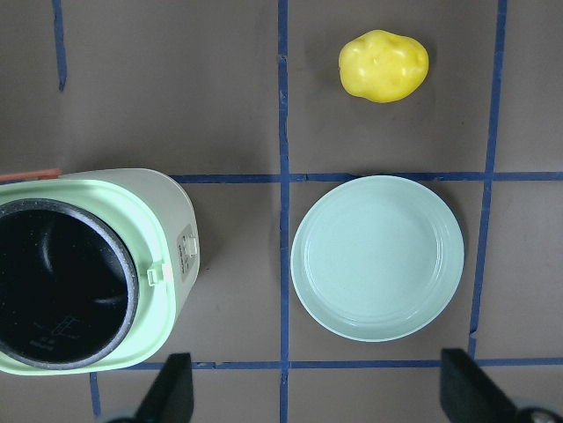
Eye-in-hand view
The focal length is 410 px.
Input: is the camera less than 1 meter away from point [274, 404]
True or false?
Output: true
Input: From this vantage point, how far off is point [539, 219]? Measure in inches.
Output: Estimated at 19.2 inches.
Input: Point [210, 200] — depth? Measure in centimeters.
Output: The depth is 48.1 centimeters.
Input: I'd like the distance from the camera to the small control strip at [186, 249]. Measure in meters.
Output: 0.386 meters, roughly.
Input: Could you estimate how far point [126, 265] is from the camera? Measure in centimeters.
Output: Estimated at 30.5 centimeters.
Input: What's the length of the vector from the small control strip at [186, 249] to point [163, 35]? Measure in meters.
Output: About 0.239 meters, straight-line.
